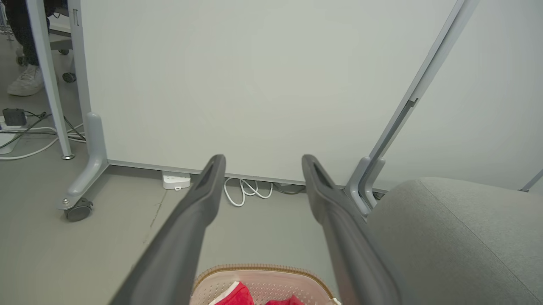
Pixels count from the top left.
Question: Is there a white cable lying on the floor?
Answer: Yes, a white cable is lying on the floor.

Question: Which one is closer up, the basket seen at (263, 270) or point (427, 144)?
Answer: The basket seen at (263, 270), it seems.

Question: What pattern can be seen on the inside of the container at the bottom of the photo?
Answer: Small dots or holes

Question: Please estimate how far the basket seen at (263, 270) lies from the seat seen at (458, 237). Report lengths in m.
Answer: The distance is about 0.415 m.

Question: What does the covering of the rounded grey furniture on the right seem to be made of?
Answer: Woven fabric

